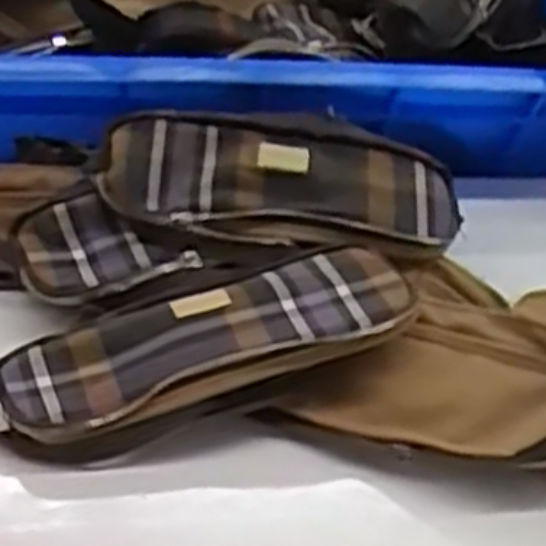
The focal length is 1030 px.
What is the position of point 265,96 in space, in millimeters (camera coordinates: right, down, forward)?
(-4, -100, 591)

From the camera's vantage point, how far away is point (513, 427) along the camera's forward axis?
1.446 ft

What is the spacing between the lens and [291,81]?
592 millimetres

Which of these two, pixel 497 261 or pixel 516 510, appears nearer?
pixel 516 510

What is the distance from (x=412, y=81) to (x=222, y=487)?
28.5 centimetres

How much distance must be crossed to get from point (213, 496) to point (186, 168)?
17.6cm

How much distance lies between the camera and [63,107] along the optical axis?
59.0 centimetres

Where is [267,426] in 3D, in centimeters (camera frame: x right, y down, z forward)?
(-0.2, 6.6, 44.1)

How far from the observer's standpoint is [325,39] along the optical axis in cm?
65.9

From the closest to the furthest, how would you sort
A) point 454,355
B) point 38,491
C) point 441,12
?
point 38,491
point 454,355
point 441,12

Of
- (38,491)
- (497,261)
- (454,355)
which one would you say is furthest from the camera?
(497,261)

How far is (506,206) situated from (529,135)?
0.175 feet

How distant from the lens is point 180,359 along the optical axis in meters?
0.434

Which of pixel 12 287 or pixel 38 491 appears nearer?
pixel 38 491

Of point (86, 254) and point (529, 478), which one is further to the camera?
point (86, 254)

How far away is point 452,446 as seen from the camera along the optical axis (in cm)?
43.5

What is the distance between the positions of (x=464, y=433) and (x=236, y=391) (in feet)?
0.325

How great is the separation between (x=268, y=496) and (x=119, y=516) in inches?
2.39

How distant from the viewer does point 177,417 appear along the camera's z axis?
0.430 meters

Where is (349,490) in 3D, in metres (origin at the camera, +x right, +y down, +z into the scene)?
(0.032, 0.090, 0.426)

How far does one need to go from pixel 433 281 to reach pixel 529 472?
0.116 m

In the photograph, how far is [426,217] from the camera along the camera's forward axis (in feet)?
1.702

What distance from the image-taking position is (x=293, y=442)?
1.440ft
